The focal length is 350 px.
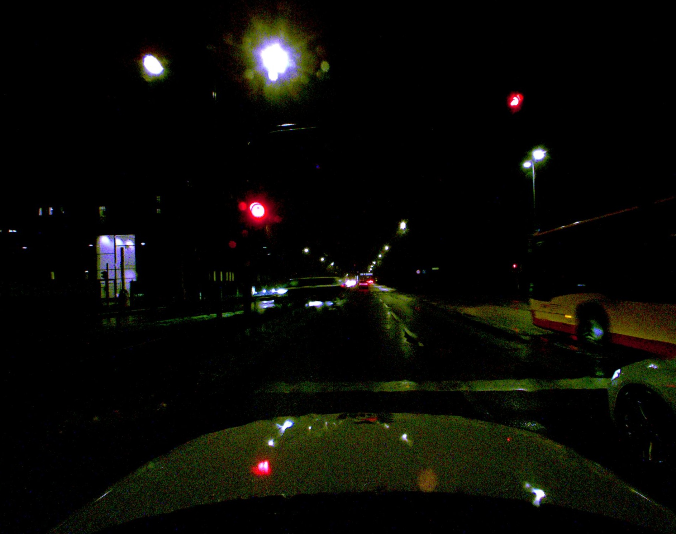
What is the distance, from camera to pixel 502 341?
8.37 metres

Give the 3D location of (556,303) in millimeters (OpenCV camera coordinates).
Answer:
(5490, 892, 8298)

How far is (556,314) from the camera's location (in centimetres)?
824

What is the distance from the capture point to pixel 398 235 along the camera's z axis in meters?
57.5

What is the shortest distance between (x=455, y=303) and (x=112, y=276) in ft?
88.1

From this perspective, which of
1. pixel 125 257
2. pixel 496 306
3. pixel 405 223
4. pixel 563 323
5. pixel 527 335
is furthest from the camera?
pixel 405 223

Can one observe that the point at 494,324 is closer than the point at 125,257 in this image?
Yes

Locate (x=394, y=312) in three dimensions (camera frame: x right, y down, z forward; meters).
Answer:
(2.77, 2.14, 16.35)

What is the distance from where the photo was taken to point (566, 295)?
779 cm

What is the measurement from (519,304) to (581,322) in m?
12.2

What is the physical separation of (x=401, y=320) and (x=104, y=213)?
148ft

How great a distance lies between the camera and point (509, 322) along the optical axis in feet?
38.7

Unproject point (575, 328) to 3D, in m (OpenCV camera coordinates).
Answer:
(5.44, 1.39, 7.52)

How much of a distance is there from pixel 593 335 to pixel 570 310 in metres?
0.95

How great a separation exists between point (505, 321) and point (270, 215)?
9.10m

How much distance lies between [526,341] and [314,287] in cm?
1651

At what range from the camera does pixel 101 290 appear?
112 feet

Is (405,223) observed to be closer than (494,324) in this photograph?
No

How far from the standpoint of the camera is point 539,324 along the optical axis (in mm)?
8948

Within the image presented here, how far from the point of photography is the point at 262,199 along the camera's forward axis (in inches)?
355

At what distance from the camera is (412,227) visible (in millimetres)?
56273

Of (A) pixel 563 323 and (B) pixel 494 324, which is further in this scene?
(B) pixel 494 324

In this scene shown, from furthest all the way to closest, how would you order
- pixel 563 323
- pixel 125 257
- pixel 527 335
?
pixel 125 257, pixel 527 335, pixel 563 323
